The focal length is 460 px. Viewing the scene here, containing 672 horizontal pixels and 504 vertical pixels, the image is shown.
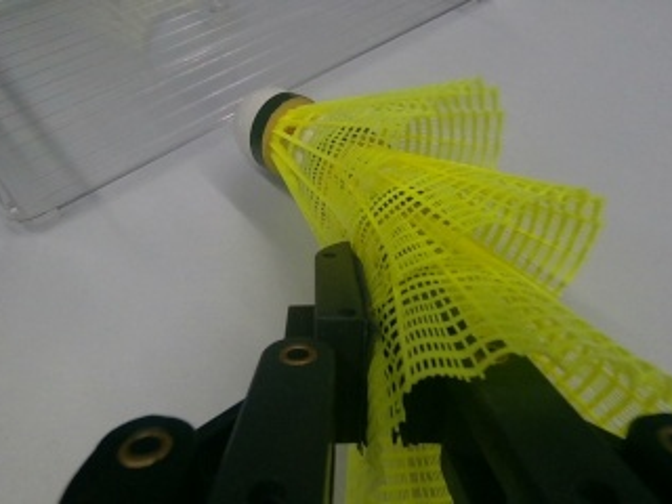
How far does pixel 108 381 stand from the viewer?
0.401ft

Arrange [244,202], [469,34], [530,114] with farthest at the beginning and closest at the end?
[469,34]
[530,114]
[244,202]

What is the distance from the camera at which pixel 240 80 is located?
0.199 metres

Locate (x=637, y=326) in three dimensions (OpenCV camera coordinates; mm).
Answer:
(88, 22, 134)

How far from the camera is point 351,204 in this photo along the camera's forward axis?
0.102 metres

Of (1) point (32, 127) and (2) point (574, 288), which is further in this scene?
(1) point (32, 127)

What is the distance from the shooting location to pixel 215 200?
0.160m

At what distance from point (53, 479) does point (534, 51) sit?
0.806 feet

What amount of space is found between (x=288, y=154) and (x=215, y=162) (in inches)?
2.08

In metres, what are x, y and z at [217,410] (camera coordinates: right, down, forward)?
(-0.031, 0.041, 0.119)

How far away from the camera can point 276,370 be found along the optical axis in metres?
0.065

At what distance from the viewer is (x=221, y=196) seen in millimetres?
161

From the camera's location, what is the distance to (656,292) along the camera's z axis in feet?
0.463

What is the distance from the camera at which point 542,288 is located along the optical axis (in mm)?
129

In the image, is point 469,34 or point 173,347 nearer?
point 173,347

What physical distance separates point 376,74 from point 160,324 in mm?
141

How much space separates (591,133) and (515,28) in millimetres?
78

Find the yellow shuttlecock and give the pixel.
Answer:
(431, 211)
